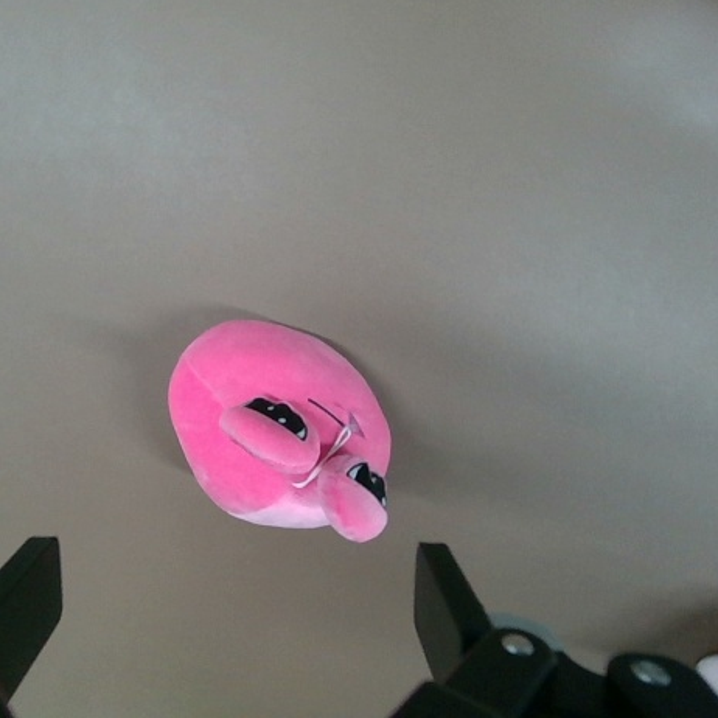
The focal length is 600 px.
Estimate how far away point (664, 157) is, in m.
0.481
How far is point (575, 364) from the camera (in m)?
0.519
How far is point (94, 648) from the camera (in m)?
0.590
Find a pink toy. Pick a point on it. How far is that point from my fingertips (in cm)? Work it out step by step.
Where the fingertips would meet: pixel (238, 579), depth ≈ 16.4 cm
Pink toy: pixel (277, 418), depth ≈ 37.0 cm
Ahead = object depth − fingertip depth = 37.0 − 16.4 = 20.6 cm
Right of the fingertips ≈ 1.1 cm
Down from the fingertips ≈ -2.1 cm
Total distance = √(ahead² + right² + down²) = √(20.6² + 1.1² + (-2.1)²) = 20.7 cm
